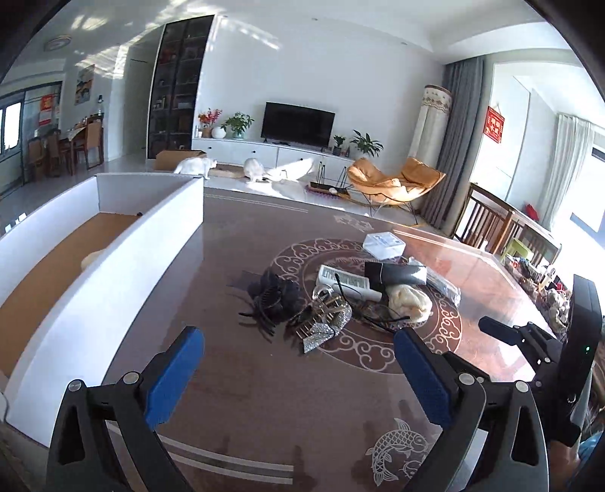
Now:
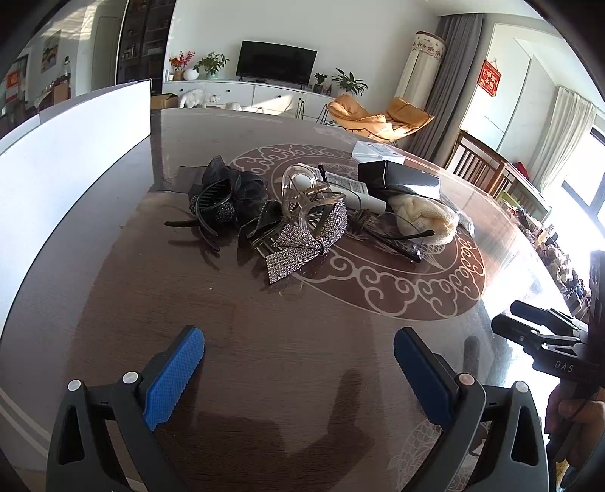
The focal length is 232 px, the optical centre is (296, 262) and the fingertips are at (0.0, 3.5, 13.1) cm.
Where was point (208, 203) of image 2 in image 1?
[266, 302]
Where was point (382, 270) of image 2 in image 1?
[373, 343]
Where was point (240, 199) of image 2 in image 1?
[286, 300]
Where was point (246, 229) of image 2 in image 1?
[290, 321]
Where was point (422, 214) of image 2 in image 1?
[403, 304]
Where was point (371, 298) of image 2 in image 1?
[363, 361]
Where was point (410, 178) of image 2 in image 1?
[399, 273]
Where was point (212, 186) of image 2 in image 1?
[267, 290]
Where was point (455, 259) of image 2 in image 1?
[433, 329]
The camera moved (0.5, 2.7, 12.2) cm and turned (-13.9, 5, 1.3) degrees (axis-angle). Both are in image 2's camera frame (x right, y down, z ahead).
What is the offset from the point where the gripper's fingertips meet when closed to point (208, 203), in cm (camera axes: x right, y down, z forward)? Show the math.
In image 1: (266, 302)
Lens distortion: too large to triangulate
Depth ≈ 16.2 cm
Right of the camera ≈ -6.6 cm
Down from the camera ≈ -4.4 cm
Offset = (right, down, depth) - fingertips = (-6.6, -4.4, 16.2) - (0.0, 3.5, 13.1) = (-6.6, -7.9, 3.1) cm
Between the fingers? no
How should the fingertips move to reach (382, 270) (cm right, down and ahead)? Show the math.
In image 1: (373, 343)
Lens distortion: too large to triangulate
Depth ≈ 18.9 cm
Right of the camera ≈ 7.4 cm
Down from the camera ≈ 0.7 cm
Offset = (right, down, depth) - fingertips = (7.4, 0.7, 18.9) - (0.0, 3.5, 13.1) = (7.4, -2.8, 5.8) cm
Between the fingers? no
